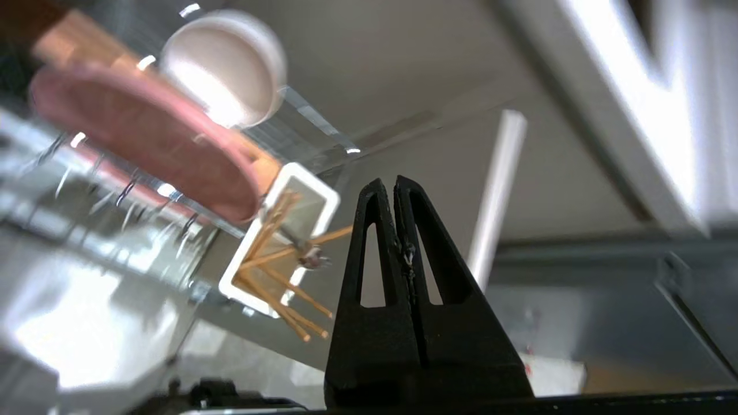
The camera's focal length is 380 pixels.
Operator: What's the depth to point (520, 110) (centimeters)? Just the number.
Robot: 46.8
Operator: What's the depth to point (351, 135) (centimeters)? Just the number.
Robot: 62.9
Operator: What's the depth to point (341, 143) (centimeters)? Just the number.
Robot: 65.5
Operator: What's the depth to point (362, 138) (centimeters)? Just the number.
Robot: 62.1
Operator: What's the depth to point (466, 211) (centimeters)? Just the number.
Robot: 36.0
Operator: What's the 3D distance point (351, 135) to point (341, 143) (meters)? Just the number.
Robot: 0.033
